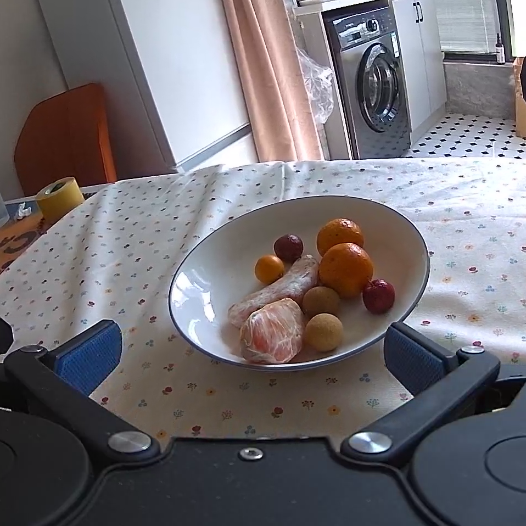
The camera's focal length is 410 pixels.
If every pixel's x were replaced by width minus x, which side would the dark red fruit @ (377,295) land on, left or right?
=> left
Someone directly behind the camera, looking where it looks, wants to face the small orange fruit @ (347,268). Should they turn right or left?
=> right
